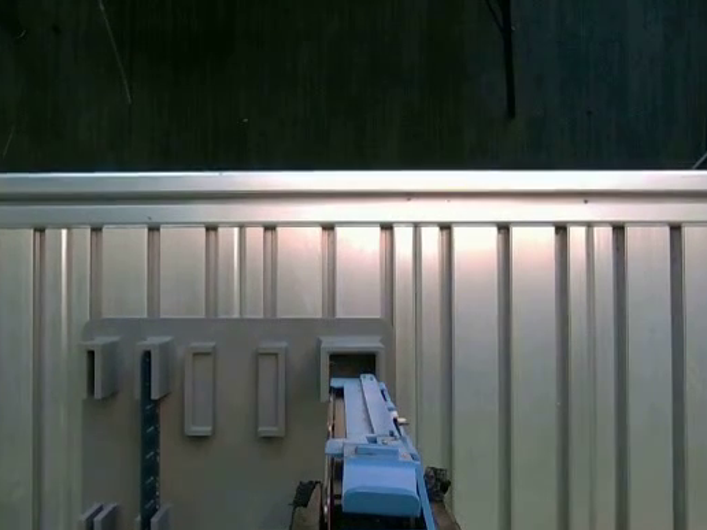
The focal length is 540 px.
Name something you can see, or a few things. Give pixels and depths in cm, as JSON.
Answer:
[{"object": "plate", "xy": [240, 489], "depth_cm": 34.9}]

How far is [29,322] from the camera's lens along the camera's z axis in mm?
358

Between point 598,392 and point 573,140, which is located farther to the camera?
point 573,140

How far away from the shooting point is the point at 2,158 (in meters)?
1.17

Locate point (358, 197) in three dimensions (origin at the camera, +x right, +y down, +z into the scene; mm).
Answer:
(3, -46, 371)

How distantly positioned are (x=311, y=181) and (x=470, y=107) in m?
0.93

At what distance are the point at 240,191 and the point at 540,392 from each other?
0.24 meters

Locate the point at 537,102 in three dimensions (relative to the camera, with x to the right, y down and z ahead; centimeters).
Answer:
(40.6, -35.9, 121.2)

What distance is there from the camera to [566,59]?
4.004 feet

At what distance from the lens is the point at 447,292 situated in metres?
0.37

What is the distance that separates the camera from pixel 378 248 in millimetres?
370

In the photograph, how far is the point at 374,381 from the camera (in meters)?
0.24

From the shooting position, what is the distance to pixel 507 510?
0.36 metres

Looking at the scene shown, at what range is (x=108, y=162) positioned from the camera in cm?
117.5

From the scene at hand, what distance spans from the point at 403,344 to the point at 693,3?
1309 mm

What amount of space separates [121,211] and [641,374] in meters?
0.37

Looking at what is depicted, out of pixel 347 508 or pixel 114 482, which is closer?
pixel 347 508

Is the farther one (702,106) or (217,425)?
(702,106)
